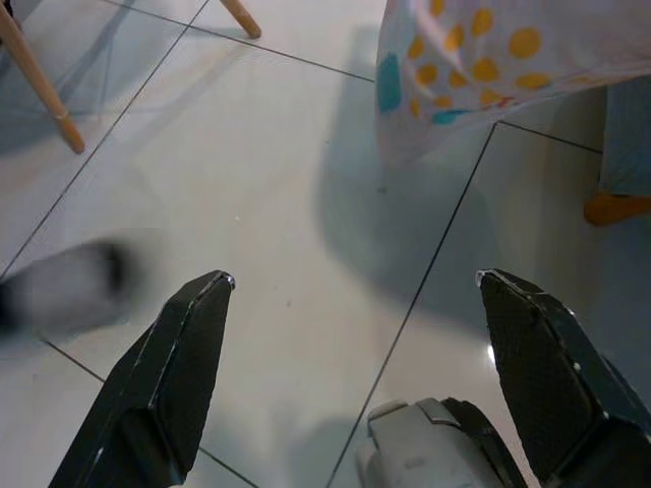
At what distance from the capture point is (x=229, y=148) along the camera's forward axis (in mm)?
729

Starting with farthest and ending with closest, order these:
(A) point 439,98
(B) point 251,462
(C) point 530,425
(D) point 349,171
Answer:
1. (D) point 349,171
2. (B) point 251,462
3. (A) point 439,98
4. (C) point 530,425

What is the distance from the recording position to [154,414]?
0.221 ft

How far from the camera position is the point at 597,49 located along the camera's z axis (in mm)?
261

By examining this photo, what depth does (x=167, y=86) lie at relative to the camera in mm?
795

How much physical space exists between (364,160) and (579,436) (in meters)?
0.621

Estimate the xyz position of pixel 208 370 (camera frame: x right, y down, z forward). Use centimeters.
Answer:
(-2.6, 2.8, 9.2)

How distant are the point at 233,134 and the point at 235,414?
0.454 metres

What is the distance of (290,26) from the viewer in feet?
2.595

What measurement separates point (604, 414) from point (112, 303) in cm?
71.3

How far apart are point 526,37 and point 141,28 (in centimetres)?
82.1

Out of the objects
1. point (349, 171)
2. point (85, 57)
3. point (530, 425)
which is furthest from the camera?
point (85, 57)

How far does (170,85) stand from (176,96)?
0.028m

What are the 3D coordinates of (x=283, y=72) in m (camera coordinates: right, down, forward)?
(-0.080, -0.304, 0.760)

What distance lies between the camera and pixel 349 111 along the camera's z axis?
0.706 metres

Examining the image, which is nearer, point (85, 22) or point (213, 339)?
point (213, 339)

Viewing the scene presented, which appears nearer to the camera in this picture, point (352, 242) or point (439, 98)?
point (439, 98)

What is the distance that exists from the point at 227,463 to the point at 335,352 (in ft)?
0.658

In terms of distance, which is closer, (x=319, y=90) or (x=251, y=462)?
(x=251, y=462)

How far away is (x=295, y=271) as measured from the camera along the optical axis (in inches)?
24.52

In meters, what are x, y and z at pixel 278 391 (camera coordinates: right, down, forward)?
(-0.067, 0.204, 0.570)

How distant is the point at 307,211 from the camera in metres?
0.654

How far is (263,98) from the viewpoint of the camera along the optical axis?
749 millimetres
